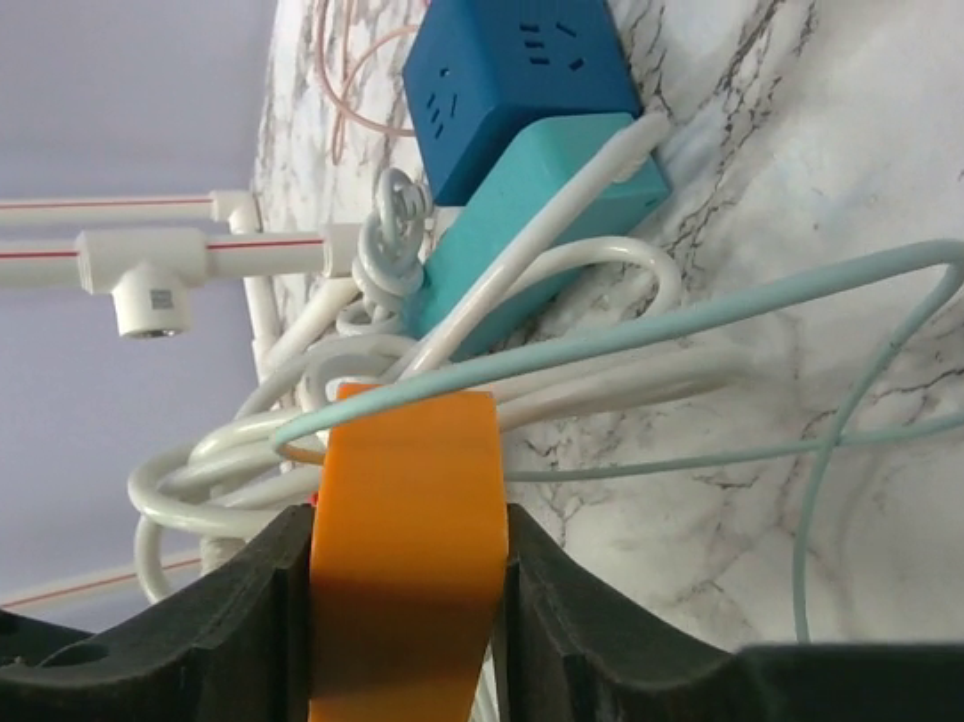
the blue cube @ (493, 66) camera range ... 22 centimetres
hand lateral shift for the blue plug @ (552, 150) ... Right: 4 centimetres
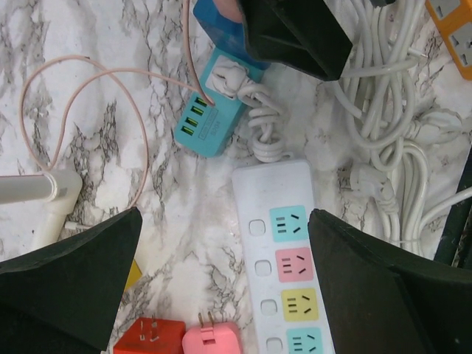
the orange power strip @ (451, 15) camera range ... 25 centimetres
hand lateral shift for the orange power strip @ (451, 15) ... Right: 19 centimetres
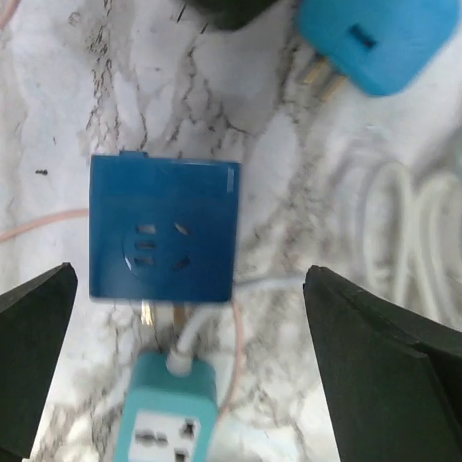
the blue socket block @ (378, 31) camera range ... 18 centimetres
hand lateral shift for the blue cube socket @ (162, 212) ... Left: 1 centimetre
